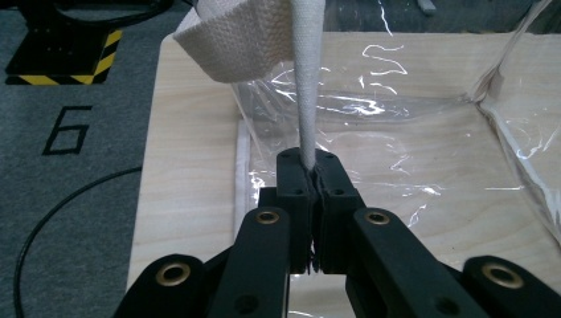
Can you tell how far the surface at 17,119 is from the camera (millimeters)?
955mm
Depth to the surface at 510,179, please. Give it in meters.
0.246m
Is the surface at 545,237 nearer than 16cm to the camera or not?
No
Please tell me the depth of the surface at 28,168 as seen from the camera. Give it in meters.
0.863m
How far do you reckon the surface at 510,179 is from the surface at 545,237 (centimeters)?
5.1cm
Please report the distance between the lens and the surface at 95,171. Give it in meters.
0.877m
